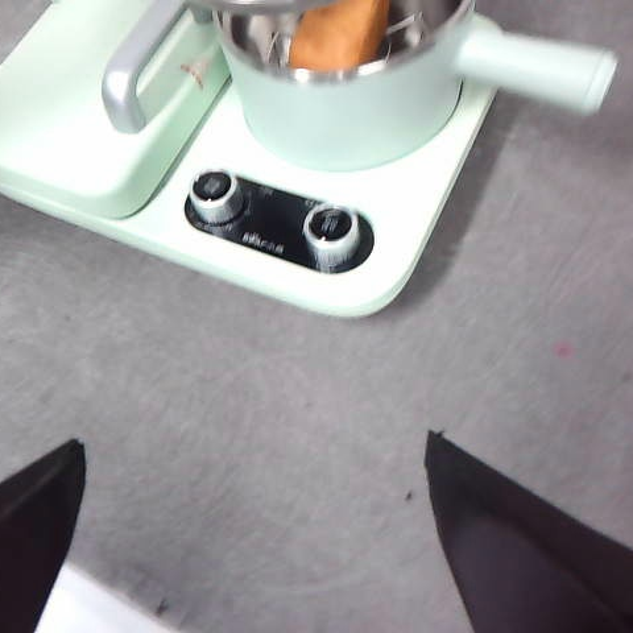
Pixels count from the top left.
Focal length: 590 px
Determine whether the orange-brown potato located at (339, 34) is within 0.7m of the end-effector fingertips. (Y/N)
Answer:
Y.
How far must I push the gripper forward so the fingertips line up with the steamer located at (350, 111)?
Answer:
0.263m.
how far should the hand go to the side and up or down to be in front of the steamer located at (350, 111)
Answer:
0.055m to the right and 0.057m up.
